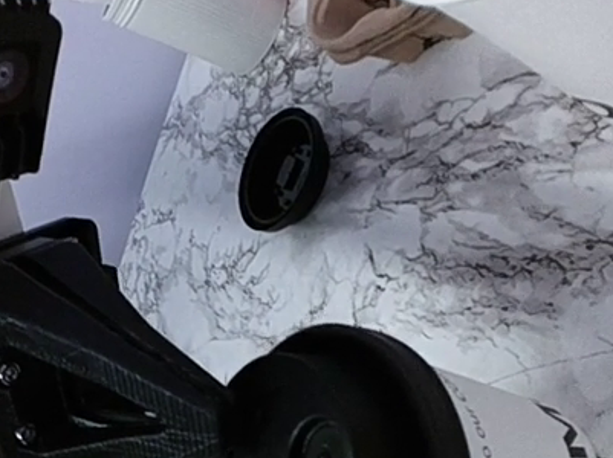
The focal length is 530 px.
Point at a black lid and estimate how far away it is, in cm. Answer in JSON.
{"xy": [288, 161], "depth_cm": 37.5}
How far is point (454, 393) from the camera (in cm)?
10.6
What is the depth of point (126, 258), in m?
0.73
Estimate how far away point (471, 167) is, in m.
0.23
